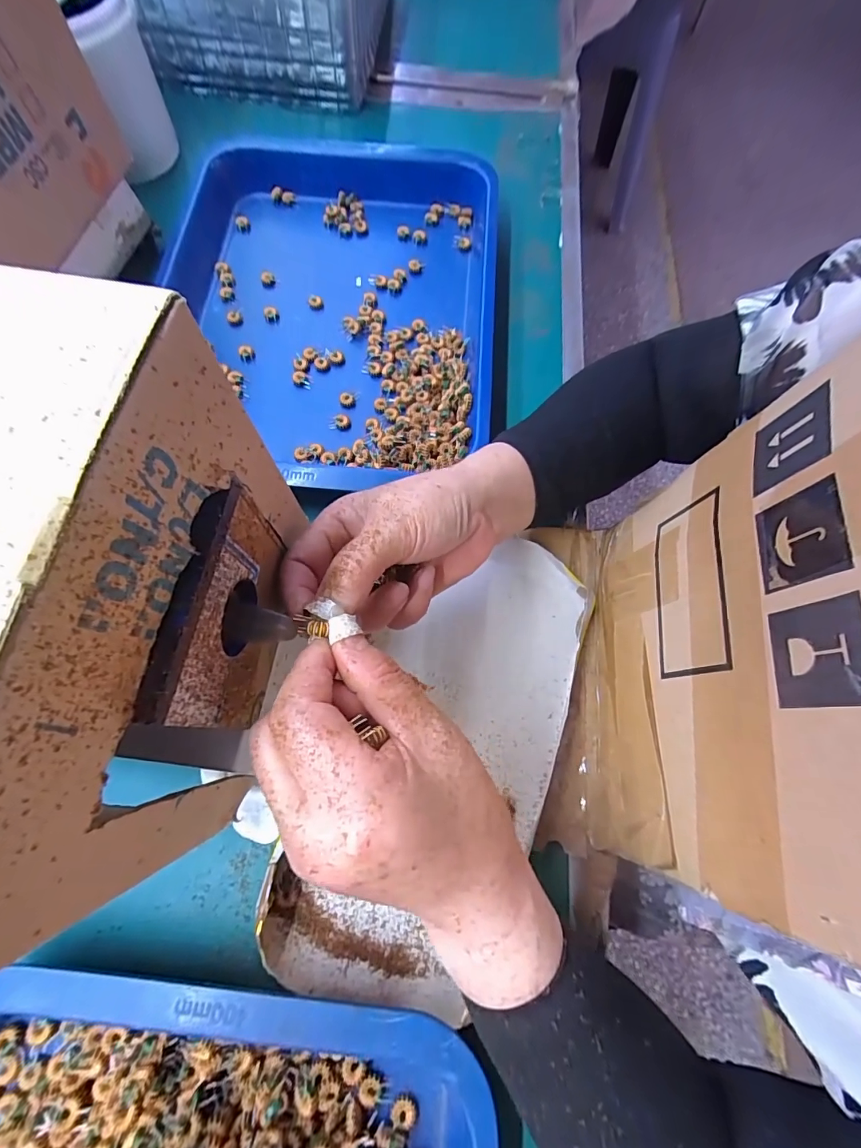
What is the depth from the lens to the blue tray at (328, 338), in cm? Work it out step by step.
Opposite edges: (328, 144), (328, 490)
True span across the view ~ 32.2 cm
Span in the image = 490 - 144 = 346 px
Focal length ~ 440 px
Depth = focal length * true span / span in the image = 440 * 32.2 / 346 = 40.9 cm
